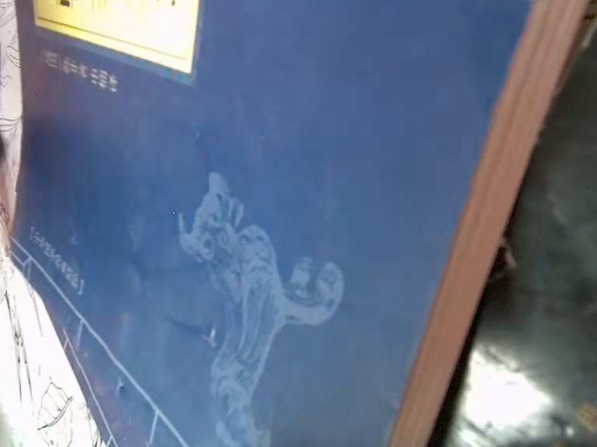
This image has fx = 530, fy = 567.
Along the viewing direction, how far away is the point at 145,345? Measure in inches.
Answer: Approximately 5.5 inches.
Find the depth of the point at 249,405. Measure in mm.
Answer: Approximately 108 millimeters.
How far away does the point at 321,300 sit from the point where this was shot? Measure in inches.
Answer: Approximately 3.6 inches.
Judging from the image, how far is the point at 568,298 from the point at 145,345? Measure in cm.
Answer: Approximately 10.3 centimeters.
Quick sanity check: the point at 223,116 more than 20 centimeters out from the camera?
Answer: Nope.
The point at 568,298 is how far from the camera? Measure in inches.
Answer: Approximately 3.0 inches.
